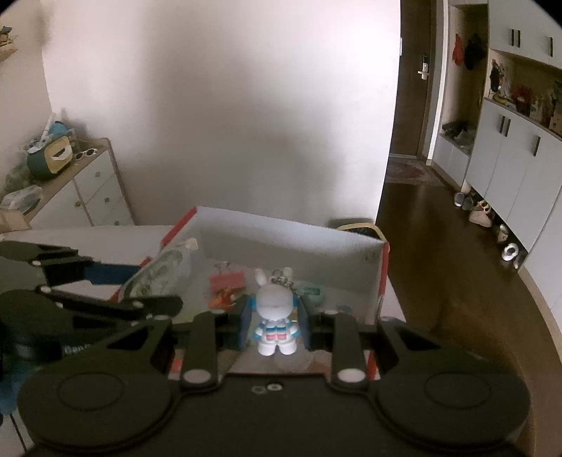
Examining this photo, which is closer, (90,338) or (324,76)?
(90,338)

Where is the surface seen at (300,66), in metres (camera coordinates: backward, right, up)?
(-0.809, 0.091, 0.633)

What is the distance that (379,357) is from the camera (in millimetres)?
87

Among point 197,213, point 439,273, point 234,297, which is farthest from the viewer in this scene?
point 439,273

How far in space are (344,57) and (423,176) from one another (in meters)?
1.857

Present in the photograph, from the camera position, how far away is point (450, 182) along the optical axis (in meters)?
2.061

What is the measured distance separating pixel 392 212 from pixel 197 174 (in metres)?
1.386

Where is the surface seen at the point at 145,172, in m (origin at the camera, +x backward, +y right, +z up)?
(-1.088, -0.609, 0.311)

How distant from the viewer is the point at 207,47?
75.1 cm

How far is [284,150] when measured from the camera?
1.034 m

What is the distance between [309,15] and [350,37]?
167 mm

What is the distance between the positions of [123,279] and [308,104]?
0.937 meters

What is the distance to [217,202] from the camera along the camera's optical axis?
120.3 cm

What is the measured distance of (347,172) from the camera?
109.3 cm

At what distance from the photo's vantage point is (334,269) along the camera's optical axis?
1.138ft

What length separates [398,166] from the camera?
234.6 cm

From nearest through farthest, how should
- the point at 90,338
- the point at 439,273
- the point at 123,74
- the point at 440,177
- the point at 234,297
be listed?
the point at 90,338, the point at 234,297, the point at 123,74, the point at 439,273, the point at 440,177

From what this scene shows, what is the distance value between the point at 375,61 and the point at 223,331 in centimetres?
105.3

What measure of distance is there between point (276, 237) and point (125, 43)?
3.429ft

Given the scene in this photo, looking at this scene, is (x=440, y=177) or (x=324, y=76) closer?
(x=324, y=76)

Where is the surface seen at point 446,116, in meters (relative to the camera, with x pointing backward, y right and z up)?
(-2.001, 1.716, 1.233)

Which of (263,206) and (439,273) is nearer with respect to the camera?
(263,206)

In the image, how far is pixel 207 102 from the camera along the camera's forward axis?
0.898 metres
